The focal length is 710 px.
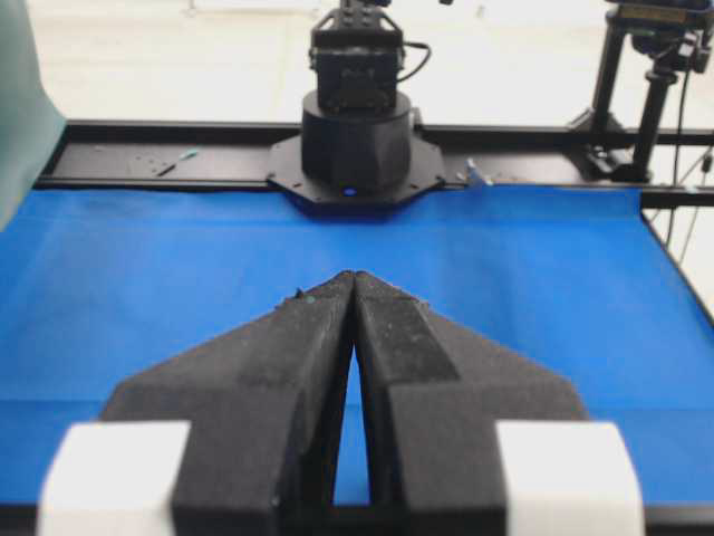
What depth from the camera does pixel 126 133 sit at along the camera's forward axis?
902mm

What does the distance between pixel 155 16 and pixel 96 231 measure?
10.038 ft

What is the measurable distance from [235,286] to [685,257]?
43.4cm

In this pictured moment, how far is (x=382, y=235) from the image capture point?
0.714m

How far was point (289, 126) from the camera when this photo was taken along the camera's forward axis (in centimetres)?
90.2

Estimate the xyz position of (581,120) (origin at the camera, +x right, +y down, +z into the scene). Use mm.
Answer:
(302, -183, 904)

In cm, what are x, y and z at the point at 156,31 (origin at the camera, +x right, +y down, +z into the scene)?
(-86.2, -106.1, 324.8)

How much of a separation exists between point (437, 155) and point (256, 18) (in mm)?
2881

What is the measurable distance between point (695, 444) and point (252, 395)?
481mm

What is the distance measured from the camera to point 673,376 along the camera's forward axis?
54.5 centimetres

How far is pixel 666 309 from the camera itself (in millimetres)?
616

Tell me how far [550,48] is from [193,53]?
1.491m

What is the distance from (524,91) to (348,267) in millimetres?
2057

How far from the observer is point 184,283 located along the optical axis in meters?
0.642

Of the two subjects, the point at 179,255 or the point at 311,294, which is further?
the point at 179,255

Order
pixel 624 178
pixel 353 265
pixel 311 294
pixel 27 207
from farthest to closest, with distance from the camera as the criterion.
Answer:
pixel 624 178
pixel 27 207
pixel 353 265
pixel 311 294

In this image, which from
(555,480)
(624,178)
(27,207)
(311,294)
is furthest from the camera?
(624,178)

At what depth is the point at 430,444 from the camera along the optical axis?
0.288 feet

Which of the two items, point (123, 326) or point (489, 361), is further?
point (123, 326)

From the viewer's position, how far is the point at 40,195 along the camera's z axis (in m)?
0.772

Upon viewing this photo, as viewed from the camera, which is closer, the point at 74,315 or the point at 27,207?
the point at 74,315

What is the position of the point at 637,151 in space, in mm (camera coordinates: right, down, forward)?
(350, -134, 847)

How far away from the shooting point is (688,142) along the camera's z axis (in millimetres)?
911
